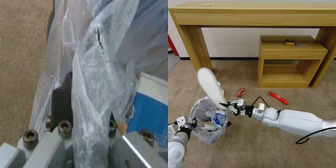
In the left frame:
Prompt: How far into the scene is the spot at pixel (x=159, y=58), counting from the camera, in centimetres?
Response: It's roughly 23.3 cm from the lens.

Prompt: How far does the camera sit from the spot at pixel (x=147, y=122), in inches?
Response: I'd estimate 9.2 in.

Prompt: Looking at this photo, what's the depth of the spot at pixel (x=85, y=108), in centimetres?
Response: Looks like 9.9 cm.

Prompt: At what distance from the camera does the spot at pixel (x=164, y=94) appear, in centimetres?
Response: Roughly 24.0 cm.

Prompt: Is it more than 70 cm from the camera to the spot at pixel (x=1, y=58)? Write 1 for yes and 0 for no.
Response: 0

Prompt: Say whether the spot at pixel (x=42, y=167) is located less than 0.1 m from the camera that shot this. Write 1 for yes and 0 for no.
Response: 1

